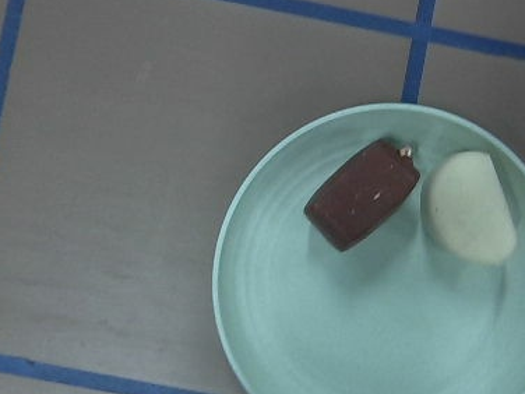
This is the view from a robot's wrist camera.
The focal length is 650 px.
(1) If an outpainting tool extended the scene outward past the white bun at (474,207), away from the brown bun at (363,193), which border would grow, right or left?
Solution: right
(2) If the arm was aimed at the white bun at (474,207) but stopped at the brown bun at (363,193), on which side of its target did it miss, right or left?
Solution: left
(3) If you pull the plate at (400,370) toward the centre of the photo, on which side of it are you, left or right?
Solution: left
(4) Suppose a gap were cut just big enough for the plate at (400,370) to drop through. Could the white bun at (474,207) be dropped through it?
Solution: yes
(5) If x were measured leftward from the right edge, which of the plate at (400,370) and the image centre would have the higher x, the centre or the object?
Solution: the centre
